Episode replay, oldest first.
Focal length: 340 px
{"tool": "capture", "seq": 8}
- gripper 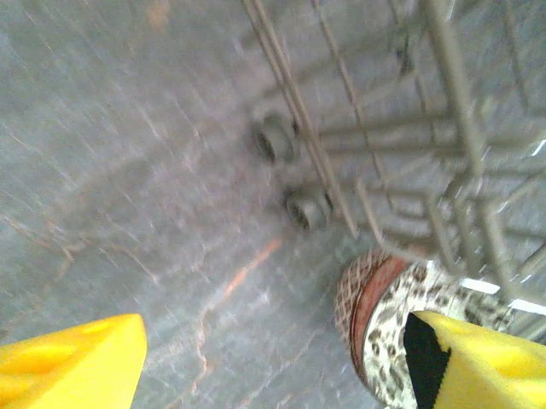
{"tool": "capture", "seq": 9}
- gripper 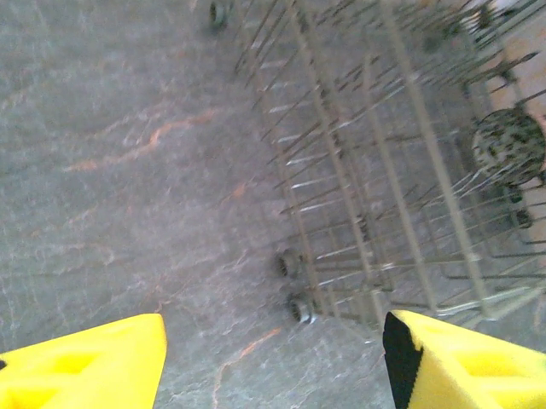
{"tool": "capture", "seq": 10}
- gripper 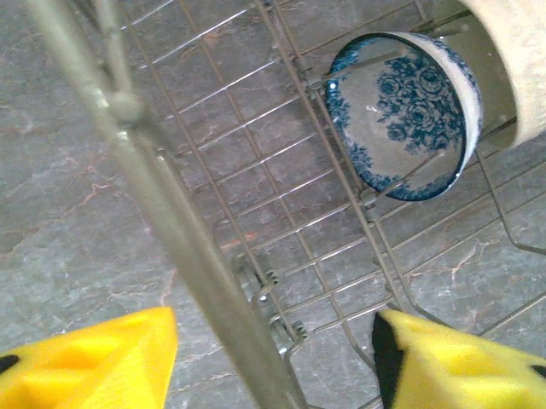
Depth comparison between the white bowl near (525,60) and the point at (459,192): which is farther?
point at (459,192)
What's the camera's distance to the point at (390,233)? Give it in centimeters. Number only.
31.2
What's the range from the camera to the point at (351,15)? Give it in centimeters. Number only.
29.3
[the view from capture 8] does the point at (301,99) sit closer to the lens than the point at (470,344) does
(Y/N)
N
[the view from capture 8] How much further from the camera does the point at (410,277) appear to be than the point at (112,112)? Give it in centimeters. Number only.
5.5
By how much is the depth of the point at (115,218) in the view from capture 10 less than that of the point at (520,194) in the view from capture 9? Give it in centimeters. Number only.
32.5
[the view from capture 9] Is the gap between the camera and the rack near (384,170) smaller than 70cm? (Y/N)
Y
